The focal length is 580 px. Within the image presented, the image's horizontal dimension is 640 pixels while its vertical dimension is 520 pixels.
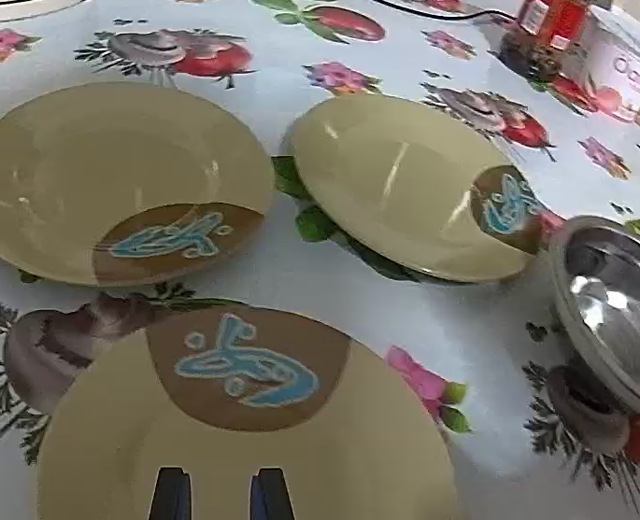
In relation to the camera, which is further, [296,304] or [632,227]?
[632,227]

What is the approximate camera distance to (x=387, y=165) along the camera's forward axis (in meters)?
0.332

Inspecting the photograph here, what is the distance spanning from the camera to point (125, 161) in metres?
0.275

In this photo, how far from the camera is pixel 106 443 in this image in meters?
0.179

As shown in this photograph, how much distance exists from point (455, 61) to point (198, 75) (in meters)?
0.251

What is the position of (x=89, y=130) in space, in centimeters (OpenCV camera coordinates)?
(-11.8, -7.1, 28.0)

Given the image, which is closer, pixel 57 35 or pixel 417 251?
pixel 417 251

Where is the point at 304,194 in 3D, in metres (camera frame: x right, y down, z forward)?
(-0.008, -0.035, 0.304)

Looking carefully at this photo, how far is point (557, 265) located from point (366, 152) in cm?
12.7

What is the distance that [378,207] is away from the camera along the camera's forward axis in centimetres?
30.6

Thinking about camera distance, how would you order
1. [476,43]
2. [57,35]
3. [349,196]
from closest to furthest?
[349,196] < [57,35] < [476,43]

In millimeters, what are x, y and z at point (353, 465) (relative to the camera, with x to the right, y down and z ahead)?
(14, 76, 206)

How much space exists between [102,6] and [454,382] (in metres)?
0.383

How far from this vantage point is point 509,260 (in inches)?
11.41

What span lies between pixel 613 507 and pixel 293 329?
0.175 meters

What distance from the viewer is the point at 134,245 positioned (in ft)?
0.774

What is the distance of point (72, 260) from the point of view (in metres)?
0.217

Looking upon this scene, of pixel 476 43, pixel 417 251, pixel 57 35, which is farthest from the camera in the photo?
pixel 476 43

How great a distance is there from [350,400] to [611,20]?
0.542 metres

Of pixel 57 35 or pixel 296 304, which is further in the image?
pixel 57 35

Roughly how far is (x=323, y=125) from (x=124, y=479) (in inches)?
8.76

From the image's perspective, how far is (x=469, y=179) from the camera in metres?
0.342

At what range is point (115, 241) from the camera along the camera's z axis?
0.235m
